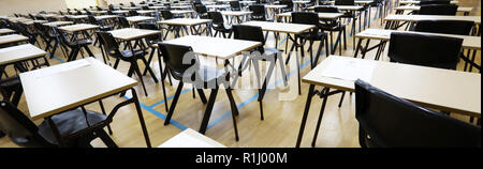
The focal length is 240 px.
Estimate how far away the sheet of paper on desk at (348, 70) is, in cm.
145.5
